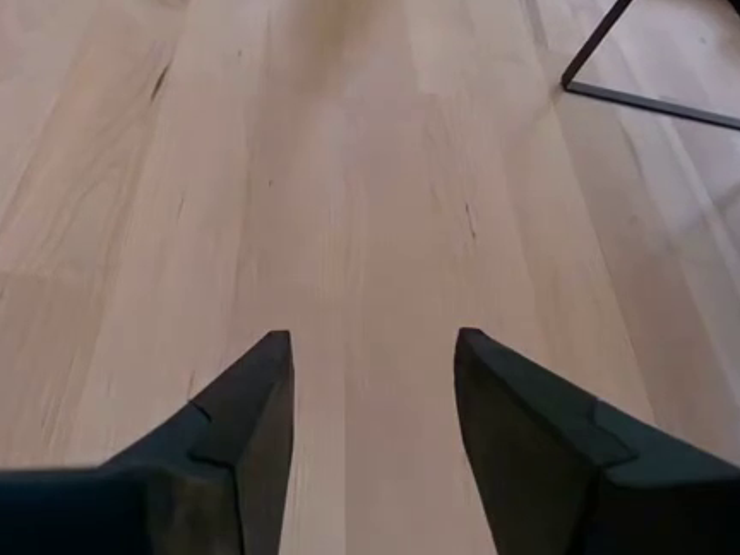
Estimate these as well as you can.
Give the depth of the surface at (305,206) relative to the camera. (in cm)
25.9
Let me check the distance from the desk at pixel (24,216) to the surface at (276,192). (in cm)
10.7
If I'm looking through this camera, how far away is the desk at pixel (24,216), in cm?
21.0
How far is the surface at (615,12) from me, looking through this camera, in cm?
34.5
Estimate the distance between the camera and the surface at (605,48). (in cm)
43.6
Depth to the surface at (701,262), please. (in cm)
32.6
